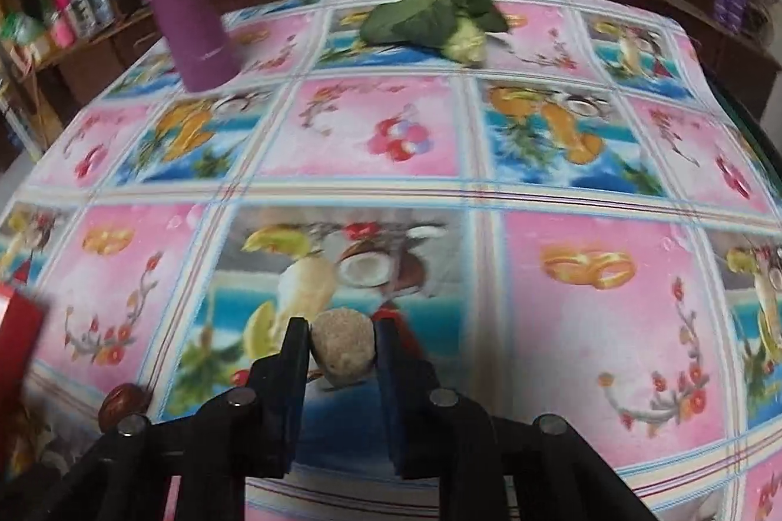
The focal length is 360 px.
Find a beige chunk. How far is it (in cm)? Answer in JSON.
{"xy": [341, 332], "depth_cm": 12.3}
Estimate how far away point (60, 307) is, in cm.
18.4
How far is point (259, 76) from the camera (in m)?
0.32
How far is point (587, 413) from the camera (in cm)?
10.5
